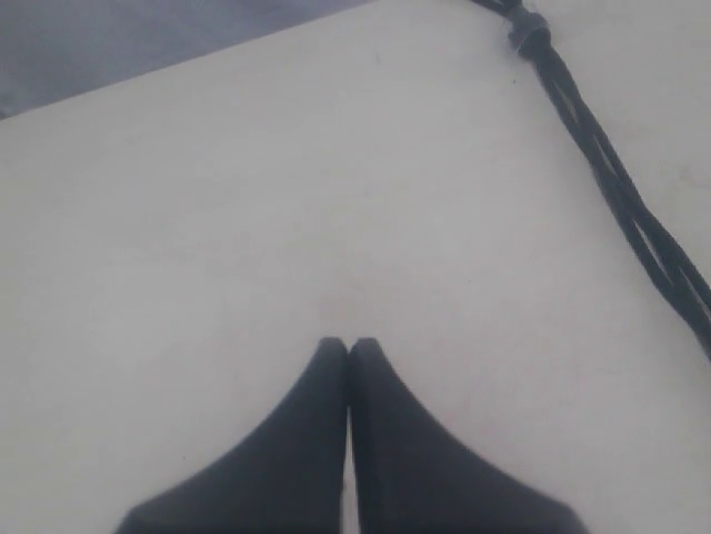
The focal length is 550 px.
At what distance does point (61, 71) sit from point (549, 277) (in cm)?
51.1

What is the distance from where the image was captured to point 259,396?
0.32 m

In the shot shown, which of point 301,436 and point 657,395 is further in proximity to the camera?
point 657,395

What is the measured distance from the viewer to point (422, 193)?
38.1 cm

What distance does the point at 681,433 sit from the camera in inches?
10.79

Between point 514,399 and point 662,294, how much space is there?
0.11m

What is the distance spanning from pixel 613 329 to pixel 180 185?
31.5 cm

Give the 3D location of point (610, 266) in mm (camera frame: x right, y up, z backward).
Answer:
(153, -14, -329)

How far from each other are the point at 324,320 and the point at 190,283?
0.10 meters

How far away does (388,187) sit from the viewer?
388mm

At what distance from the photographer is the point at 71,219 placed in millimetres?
420

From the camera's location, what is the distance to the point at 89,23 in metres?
0.54

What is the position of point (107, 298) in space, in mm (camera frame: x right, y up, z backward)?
(-166, -38, -372)

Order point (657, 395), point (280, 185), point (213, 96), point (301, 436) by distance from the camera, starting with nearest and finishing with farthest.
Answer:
point (301, 436) < point (657, 395) < point (280, 185) < point (213, 96)

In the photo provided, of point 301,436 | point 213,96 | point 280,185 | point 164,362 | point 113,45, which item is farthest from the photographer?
point 113,45

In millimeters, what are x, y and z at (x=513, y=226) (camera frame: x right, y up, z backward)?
(104, 11, -354)

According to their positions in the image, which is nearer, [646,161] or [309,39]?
[646,161]

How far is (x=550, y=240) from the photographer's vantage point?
34.5 centimetres

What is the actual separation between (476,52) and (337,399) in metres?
0.42

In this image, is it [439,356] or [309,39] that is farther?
[309,39]

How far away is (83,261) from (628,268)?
1.185 ft

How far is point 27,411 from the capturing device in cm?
33.6

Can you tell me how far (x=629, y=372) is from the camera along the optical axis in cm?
29.4
